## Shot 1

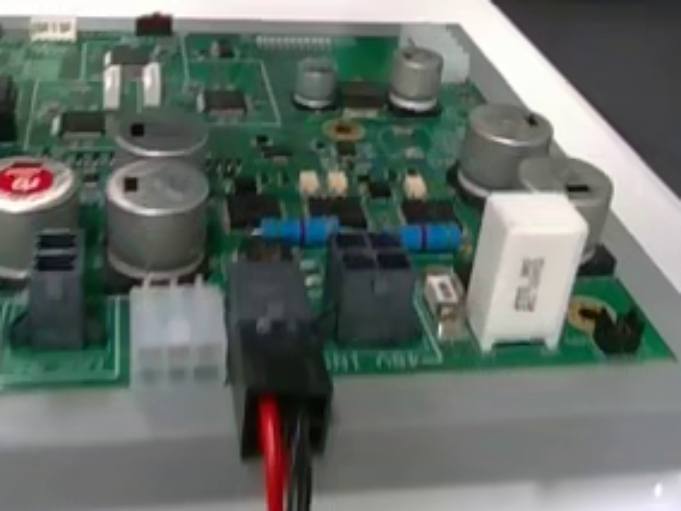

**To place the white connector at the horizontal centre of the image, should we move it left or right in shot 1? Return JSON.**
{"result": "right"}

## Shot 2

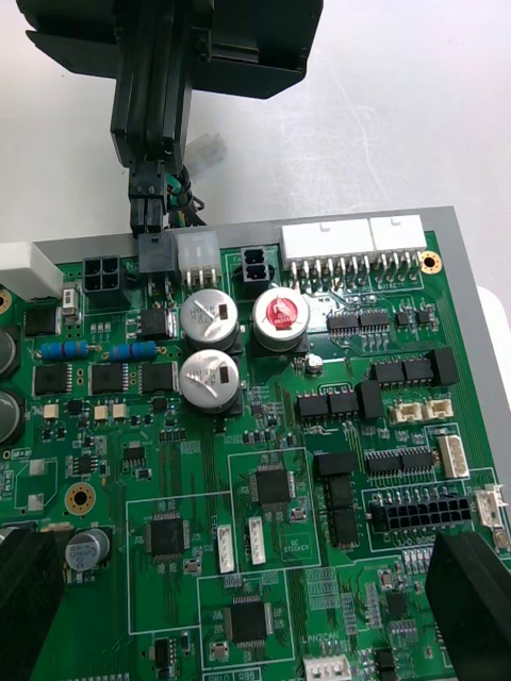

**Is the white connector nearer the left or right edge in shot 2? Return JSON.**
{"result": "right"}

